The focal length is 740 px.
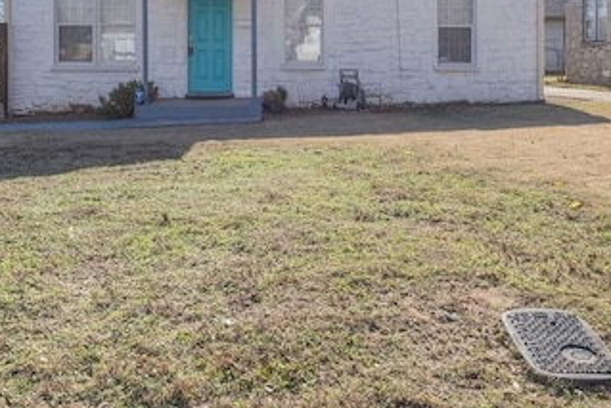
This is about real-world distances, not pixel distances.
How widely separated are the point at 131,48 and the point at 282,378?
12.3 m

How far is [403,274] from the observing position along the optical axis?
3.90 meters

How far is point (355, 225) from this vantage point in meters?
4.88

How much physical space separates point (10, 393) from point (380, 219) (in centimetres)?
285

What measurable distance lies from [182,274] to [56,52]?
11415 millimetres

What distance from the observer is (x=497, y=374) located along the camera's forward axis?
9.73 feet

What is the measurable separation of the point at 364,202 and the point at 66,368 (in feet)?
10.0

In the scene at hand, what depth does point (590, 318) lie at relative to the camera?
345cm

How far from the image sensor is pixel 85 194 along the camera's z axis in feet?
19.5

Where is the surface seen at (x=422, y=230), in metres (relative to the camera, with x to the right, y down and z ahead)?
(0.74, 0.16, 4.75)

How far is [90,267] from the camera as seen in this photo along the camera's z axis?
410 centimetres

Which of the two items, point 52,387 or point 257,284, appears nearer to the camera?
point 52,387

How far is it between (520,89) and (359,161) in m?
8.46

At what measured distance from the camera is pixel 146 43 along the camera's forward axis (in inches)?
528

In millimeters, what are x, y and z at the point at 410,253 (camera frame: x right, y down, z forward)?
(596, 274, 4245)

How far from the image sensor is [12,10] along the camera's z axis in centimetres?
1373

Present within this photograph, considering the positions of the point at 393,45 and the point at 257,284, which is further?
the point at 393,45

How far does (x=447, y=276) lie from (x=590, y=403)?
1.20 meters

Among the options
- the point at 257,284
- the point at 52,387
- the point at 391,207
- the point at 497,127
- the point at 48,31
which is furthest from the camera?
the point at 48,31

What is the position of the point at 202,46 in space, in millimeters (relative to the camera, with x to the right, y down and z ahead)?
(-2021, -3068, 14127)

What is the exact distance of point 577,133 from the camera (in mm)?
9875

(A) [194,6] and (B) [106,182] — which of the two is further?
(A) [194,6]

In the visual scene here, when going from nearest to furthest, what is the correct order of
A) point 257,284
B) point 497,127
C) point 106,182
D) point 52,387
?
1. point 52,387
2. point 257,284
3. point 106,182
4. point 497,127
